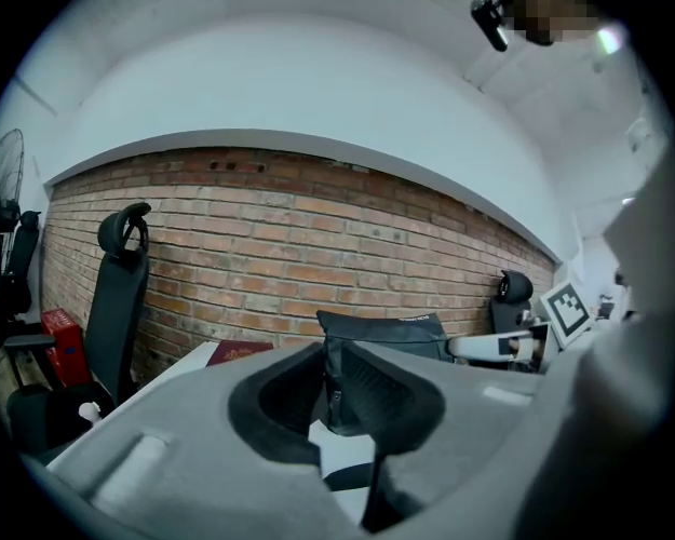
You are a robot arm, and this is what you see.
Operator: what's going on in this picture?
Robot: a gripper with black fingers is held over a white table with a dark bag on it, in a room with a brick wall and black office chairs.
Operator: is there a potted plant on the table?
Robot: no, there isn't
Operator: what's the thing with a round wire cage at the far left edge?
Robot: a fan
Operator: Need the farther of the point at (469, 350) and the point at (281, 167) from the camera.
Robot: the point at (281, 167)
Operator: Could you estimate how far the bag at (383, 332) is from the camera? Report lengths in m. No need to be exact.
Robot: 0.31 m
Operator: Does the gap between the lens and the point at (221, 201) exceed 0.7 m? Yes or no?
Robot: no
